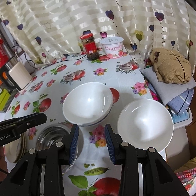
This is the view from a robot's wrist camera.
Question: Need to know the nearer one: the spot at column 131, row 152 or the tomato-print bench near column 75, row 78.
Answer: The spot at column 131, row 152

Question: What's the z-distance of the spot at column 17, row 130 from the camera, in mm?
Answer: 77 millimetres

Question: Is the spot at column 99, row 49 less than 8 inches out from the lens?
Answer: No

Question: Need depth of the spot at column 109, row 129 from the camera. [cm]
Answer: 10.4 centimetres

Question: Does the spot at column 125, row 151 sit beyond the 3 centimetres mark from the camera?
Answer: Yes

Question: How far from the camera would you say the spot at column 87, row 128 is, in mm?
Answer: 229 millimetres

